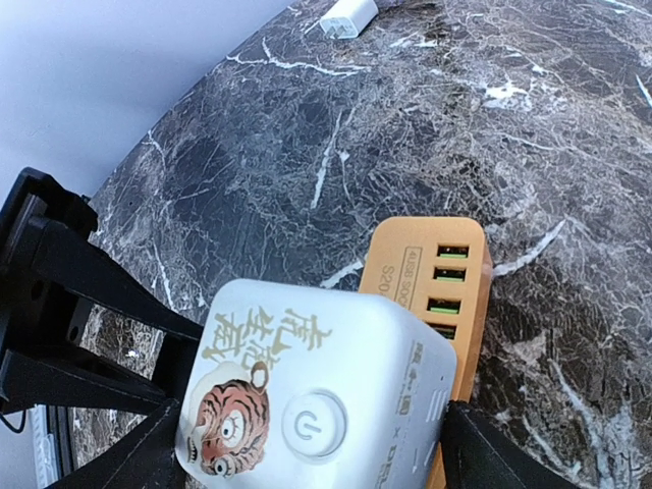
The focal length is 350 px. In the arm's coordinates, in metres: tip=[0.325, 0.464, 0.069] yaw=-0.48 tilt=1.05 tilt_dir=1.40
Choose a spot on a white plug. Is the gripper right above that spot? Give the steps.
White plug: pixel (344, 20)
Going straight down, the gripper lands at: (317, 422)
Offset right in the image ~ 0.010 m
Offset up in the image ~ 0.318 m
Image right, in the arm's axes = (cos(yaw), sin(yaw)) = (cos(-0.48), sin(-0.48)) = (0.887, -0.462)
Image up, in the arm's axes = (-sin(yaw), cos(yaw)) = (0.462, 0.887)
Move = offset right * image right + offset up * image up = 0.010 * (0.887, -0.462) + 0.318 * (0.462, 0.887) = (0.156, 0.277) m
New position = tip + move = (0.325, 0.464) + (0.156, 0.277) = (0.481, 0.741) m
Length of the move = sqrt(0.156**2 + 0.277**2) = 0.318 m
Lined up (within 0.02 m)? 0.318 >= 0.02, so no
